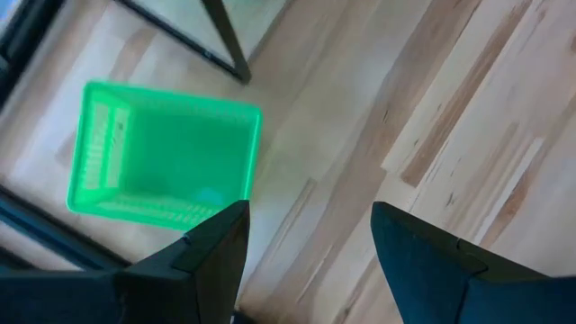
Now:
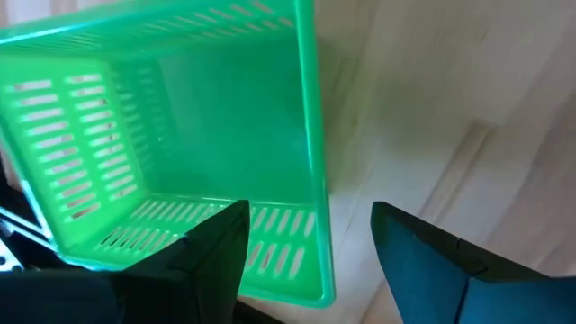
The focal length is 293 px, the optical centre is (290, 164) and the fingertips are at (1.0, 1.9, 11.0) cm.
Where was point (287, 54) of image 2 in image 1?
[242, 136]
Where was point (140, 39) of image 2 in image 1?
[163, 104]
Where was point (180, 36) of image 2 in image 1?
[184, 110]
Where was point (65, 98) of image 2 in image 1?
[110, 119]
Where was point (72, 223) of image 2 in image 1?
[84, 189]
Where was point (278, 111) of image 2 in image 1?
[227, 160]
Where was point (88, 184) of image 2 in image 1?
[99, 172]
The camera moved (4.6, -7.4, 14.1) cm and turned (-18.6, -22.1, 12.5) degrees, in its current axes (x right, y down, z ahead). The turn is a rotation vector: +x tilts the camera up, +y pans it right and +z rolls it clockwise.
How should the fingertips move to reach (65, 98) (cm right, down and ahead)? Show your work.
Match in image 1: (110, 119)
Lens distortion: small
Without the rotation = (110, 119) rotated by (18.6, 22.1, -12.5) degrees = (218, 55)
Disparity in x = 218 - 65 = 153 px
Pixels from centre = 218 - 290 = -72 px
Depth = (focal length · move right - pixels from centre · move ahead) / disparity = (293 · 4.6 - (-72) · 14.1) / 153 = (1347.8 - (-1015.2)) / 153 = 2363 / 153 = 15.4 cm
Right of the camera ≈ -12.0 cm
Down from the camera ≈ -3.6 cm
Offset = (right, down, depth) - fingertips = (-12.0, -3.6, 15.4) - (1.0, 1.9, 11.0) = (-13.0, -5.5, 4.4) cm
Between the fingers? no
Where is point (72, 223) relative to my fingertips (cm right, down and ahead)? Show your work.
Match in image 1: (84, 189)
Lens distortion: small
Without the rotation = (84, 189) rotated by (18.6, 22.1, -12.5) degrees = (220, 122)
Disparity in x = 220 - 72 = 148 px
Pixels from centre = 220 - 290 = -70 px
Depth = (focal length · move right - pixels from centre · move ahead) / disparity = (293 · 4.6 - (-70) · 14.1) / 148 = (1347.8 - (-987)) / 148 = 2334.8 / 148 = 15.8 cm
Right of the camera = (x - centre x) · depth / focal length = (72 - 290) · 15.8 / 293 = -11.8 cm
Down from the camera = (y - centre y) · depth / focal length = (223 - 164) · 15.8 / 293 = 3.2 cm
Offset = (right, down, depth) - fingertips = (-11.8, 3.2, 15.8) - (1.0, 1.9, 11.0) = (-12.8, 1.3, 4.8) cm
Between the fingers? no
